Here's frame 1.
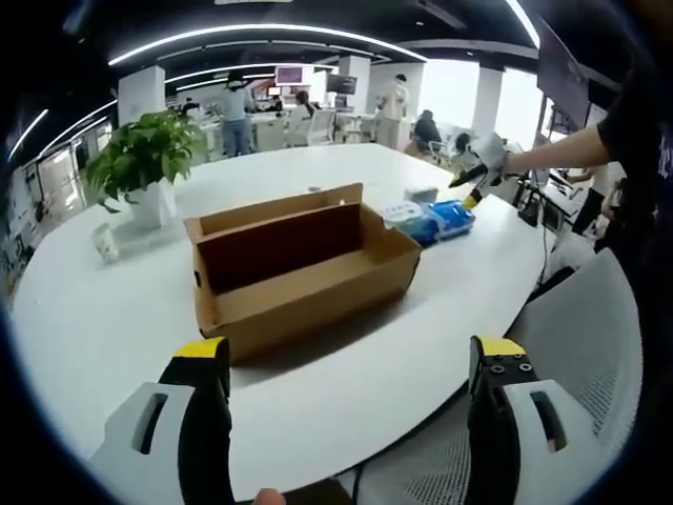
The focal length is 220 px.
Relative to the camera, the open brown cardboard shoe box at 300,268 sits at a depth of 1.2 feet.
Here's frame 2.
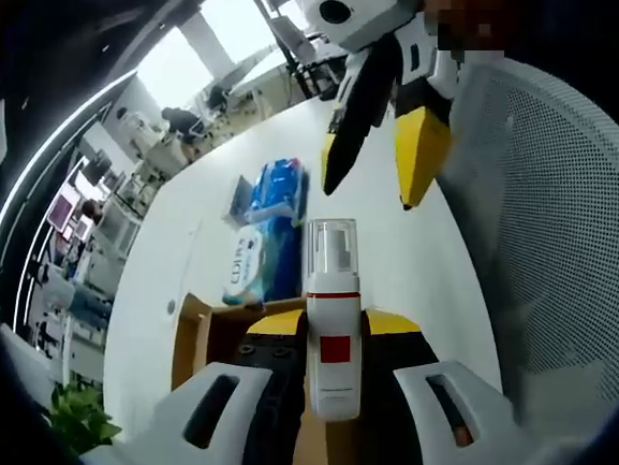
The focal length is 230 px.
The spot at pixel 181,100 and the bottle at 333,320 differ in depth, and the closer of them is the bottle at 333,320.
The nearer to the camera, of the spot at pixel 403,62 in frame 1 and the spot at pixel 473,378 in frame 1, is the spot at pixel 473,378 in frame 1.
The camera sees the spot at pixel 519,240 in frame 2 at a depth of 0.5 feet.
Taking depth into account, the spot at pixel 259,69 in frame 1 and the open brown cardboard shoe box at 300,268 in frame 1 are 23.2 feet apart.
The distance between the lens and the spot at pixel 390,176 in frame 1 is 2.6 feet.
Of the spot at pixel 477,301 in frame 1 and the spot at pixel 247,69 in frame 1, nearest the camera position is the spot at pixel 477,301 in frame 1.
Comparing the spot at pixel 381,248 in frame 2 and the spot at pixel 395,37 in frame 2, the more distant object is the spot at pixel 381,248 in frame 2.
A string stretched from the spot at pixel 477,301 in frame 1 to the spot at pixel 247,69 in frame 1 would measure 23.8 feet.
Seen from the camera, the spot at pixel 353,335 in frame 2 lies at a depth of 0.3 feet.
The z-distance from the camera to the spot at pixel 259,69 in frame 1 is 15.2 feet.
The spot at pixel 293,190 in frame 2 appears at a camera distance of 1.3 feet.
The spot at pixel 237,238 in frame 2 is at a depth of 1.1 feet.
